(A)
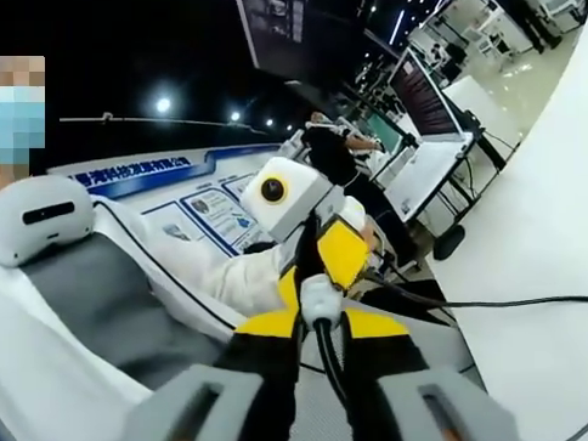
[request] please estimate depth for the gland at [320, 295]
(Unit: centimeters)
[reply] The gland at [320, 295] sits 12.2 cm from the camera.
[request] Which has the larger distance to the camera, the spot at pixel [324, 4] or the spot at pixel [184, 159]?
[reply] Seen from the camera, of the spot at pixel [324, 4] and the spot at pixel [184, 159] the further one is the spot at pixel [184, 159].
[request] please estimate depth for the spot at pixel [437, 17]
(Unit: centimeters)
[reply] Judging by eye, the spot at pixel [437, 17] is 369.0 cm from the camera.
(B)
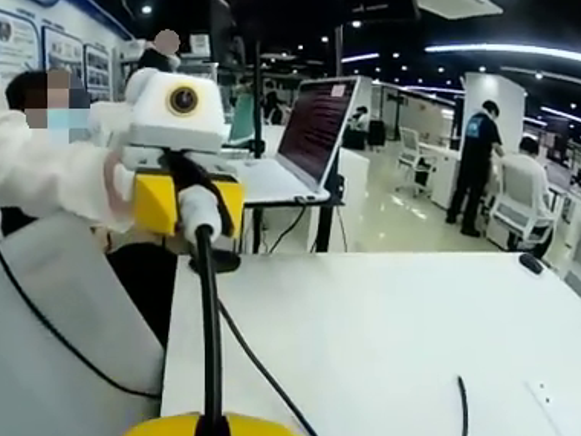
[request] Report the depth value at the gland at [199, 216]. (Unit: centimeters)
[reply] The camera sees the gland at [199, 216] at a depth of 13.8 cm.
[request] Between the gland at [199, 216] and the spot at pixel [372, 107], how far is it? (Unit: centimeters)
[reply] Measured point to point, the spot at pixel [372, 107] and the gland at [199, 216] are 642.3 cm apart.
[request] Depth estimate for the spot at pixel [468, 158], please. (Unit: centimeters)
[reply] Along the camera's viewing axis, the spot at pixel [468, 158] is 326.9 cm out.
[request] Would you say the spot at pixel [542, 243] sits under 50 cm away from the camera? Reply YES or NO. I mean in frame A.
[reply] YES.
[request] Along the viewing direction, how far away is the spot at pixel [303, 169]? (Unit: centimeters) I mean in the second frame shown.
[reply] The spot at pixel [303, 169] is at a depth of 71.0 cm.
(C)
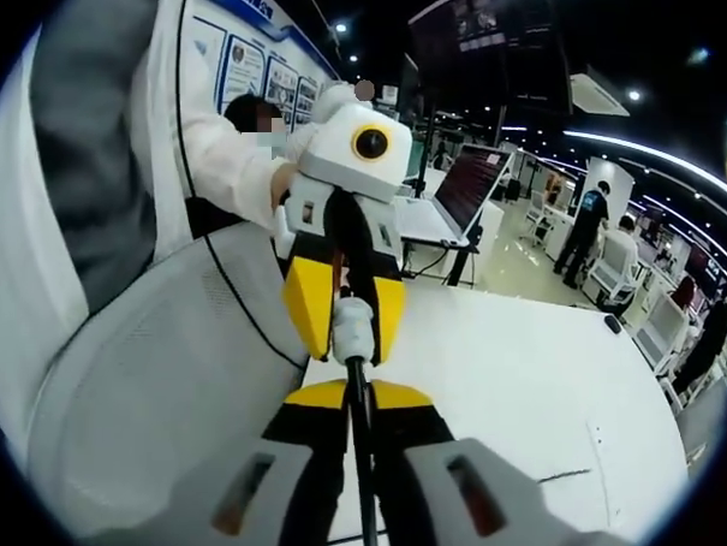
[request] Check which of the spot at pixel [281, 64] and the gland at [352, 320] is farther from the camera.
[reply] Checking the spot at pixel [281, 64] against the gland at [352, 320], the farther from the camera turns out to be the spot at pixel [281, 64].
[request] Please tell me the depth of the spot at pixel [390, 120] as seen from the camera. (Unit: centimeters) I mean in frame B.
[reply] The depth of the spot at pixel [390, 120] is 594.8 cm.
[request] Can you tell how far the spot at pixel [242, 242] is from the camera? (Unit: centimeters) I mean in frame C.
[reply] From where the picture was taken, the spot at pixel [242, 242] is about 30.0 cm away.
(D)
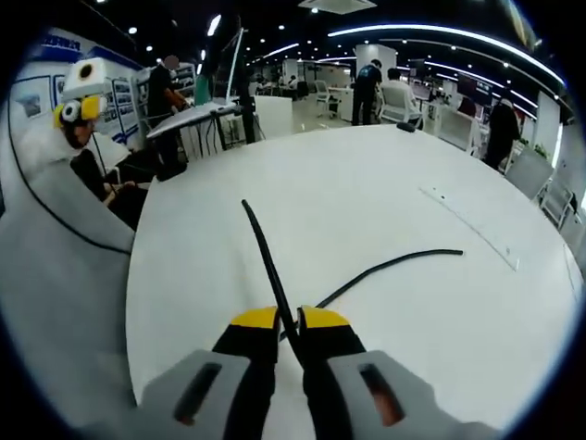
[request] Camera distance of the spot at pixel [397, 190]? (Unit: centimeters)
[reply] The spot at pixel [397, 190] sits 35.0 cm from the camera.
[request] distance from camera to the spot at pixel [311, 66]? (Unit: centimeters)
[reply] In camera coordinates, the spot at pixel [311, 66] has a depth of 461.3 cm.
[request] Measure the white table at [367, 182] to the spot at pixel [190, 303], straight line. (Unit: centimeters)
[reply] The segment joining the white table at [367, 182] and the spot at pixel [190, 303] has a length of 36.9 cm.
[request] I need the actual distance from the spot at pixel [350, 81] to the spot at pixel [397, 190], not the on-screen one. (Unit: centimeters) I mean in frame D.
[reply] Going straight from the spot at pixel [350, 81] to the spot at pixel [397, 190] covers 634.1 cm.
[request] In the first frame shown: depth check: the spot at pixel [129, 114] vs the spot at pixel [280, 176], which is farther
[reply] As for the spot at pixel [129, 114] and the spot at pixel [280, 176], the farther away is the spot at pixel [129, 114].
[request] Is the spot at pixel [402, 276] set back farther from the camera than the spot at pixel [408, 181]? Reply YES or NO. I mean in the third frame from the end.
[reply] NO.
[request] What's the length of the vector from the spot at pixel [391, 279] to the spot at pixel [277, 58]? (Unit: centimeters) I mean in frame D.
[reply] The real-world distance between the spot at pixel [391, 279] and the spot at pixel [277, 58] is approximately 631.5 cm.
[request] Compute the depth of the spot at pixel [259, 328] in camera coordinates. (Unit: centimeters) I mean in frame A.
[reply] Along the camera's viewing axis, the spot at pixel [259, 328] is 9.6 cm out.
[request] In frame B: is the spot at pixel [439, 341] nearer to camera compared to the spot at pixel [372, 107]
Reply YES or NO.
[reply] YES.
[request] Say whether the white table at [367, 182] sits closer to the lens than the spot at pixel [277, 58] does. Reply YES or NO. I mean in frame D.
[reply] YES.
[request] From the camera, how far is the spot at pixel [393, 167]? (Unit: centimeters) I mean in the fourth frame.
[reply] Along the camera's viewing axis, the spot at pixel [393, 167] is 43.0 cm out.
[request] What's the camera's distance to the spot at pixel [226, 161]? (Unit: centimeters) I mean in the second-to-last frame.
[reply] The z-distance from the camera to the spot at pixel [226, 161] is 24.2 cm.
